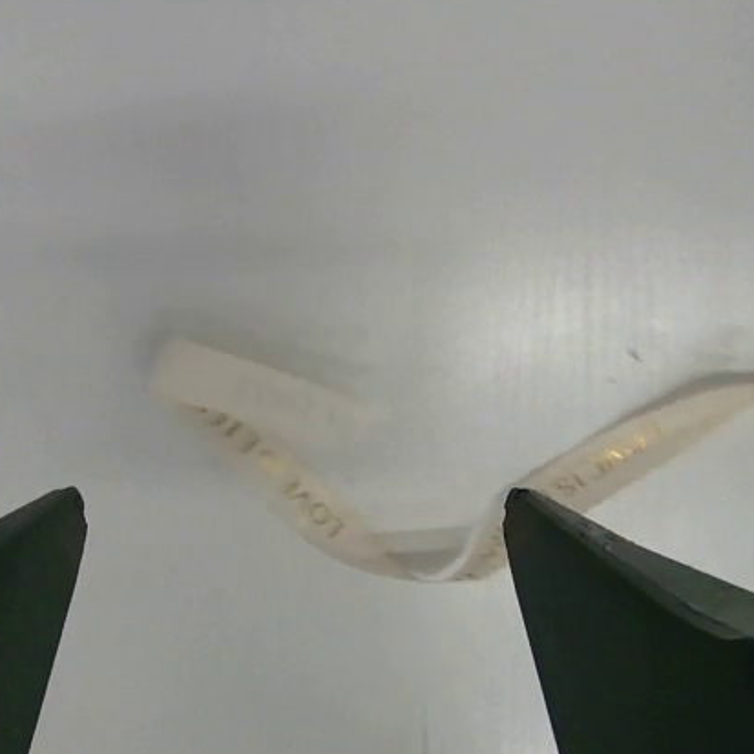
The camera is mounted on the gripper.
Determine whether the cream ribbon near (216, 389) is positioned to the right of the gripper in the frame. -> no
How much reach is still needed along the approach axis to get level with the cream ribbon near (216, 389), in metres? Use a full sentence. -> For the fingertips to be even with the cream ribbon near (216, 389), the arm must advance 0.129 m.
